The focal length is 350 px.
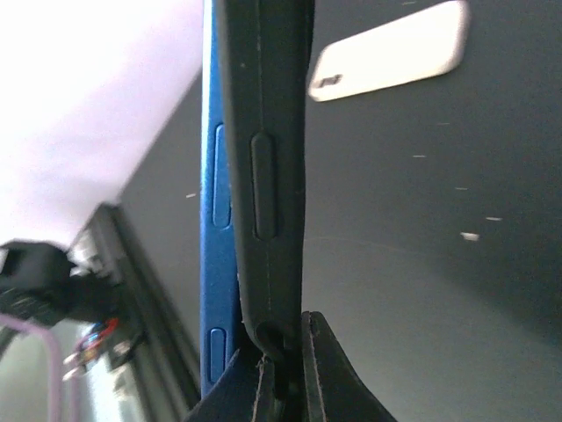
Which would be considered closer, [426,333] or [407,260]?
[426,333]

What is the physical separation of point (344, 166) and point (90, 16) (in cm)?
51.3

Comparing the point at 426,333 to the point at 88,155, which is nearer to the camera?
the point at 426,333

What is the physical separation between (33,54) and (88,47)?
3.16 inches

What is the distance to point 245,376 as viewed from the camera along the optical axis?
0.210 feet

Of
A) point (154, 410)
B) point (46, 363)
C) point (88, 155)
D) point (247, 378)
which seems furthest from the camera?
point (88, 155)

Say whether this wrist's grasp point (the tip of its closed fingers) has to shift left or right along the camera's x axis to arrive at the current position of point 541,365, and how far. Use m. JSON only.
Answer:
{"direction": "right", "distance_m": 0.135}

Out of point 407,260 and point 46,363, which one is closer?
point 407,260

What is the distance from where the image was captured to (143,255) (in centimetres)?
50.9

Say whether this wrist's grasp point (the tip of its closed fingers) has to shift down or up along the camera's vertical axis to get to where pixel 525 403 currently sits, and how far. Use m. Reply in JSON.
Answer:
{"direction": "down", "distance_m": 0.065}

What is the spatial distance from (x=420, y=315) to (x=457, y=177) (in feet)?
0.336

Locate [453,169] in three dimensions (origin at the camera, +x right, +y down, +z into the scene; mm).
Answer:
(130, -32, 252)

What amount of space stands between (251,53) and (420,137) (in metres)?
0.270

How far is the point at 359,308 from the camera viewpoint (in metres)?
0.255

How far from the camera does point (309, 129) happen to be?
379 millimetres

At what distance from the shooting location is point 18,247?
399 millimetres

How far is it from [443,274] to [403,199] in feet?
0.222

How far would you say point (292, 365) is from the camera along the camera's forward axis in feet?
0.229

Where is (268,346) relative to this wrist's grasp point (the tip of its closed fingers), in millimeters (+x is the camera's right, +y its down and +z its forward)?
(-5, -7, -28)

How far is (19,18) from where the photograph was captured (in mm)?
511

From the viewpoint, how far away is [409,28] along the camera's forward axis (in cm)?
32.4

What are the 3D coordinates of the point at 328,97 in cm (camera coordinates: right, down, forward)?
(5.6, -12.4, 37.1)

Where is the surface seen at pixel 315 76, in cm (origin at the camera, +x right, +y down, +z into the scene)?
(4.3, -15.4, 39.0)

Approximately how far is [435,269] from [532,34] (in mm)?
192

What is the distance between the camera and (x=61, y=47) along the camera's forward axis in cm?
55.3

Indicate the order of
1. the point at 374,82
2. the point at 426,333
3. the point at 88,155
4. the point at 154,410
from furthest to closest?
the point at 88,155
the point at 154,410
the point at 374,82
the point at 426,333

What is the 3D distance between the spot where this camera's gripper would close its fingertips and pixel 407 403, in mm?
162
